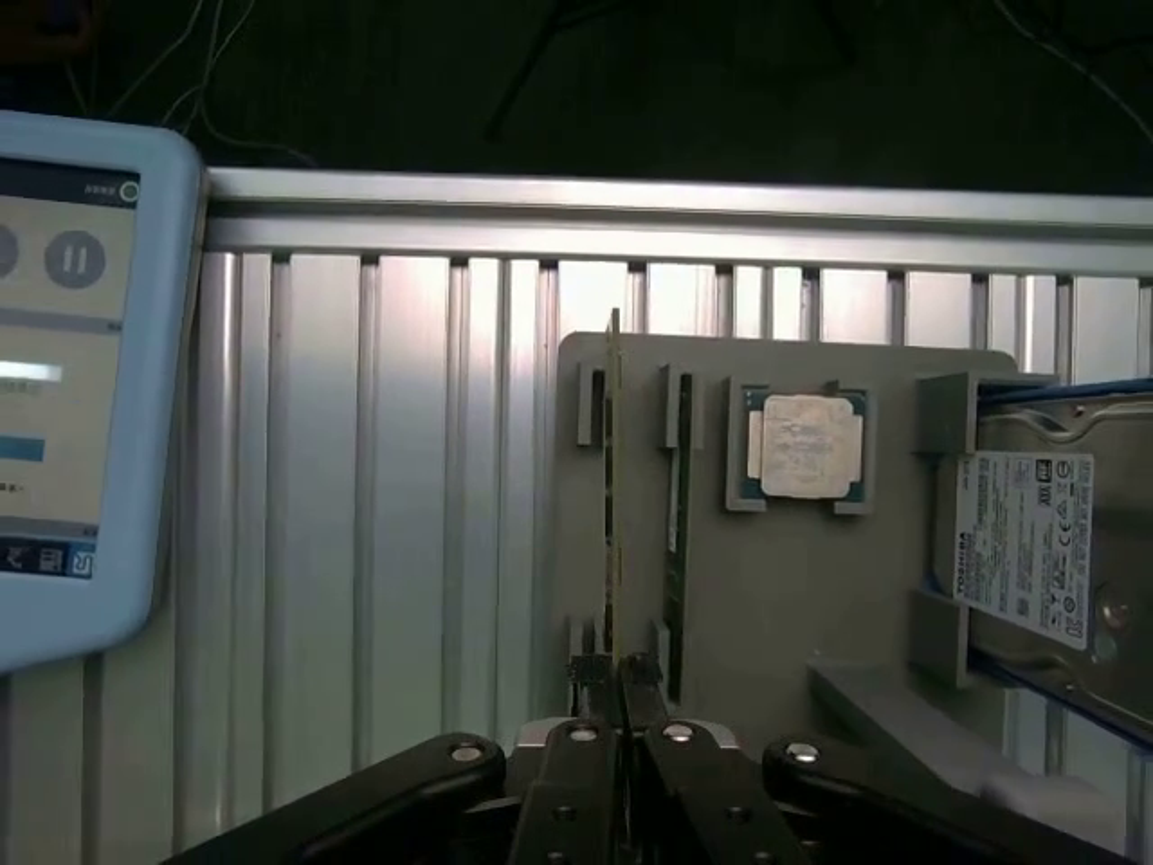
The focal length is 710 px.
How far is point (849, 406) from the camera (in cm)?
30.1
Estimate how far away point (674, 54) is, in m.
1.162
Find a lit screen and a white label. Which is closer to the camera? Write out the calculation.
Lit screen: at (72, 361), depth ≈ 28.2 cm
White label: at (1027, 541), depth ≈ 24.7 cm
Compare the depths: 24.7 < 28.2
Answer: white label
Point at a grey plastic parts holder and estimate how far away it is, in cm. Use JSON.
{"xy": [793, 613], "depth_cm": 31.3}
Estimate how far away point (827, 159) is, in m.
1.161
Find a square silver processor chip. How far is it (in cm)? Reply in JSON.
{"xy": [802, 446], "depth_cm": 30.1}
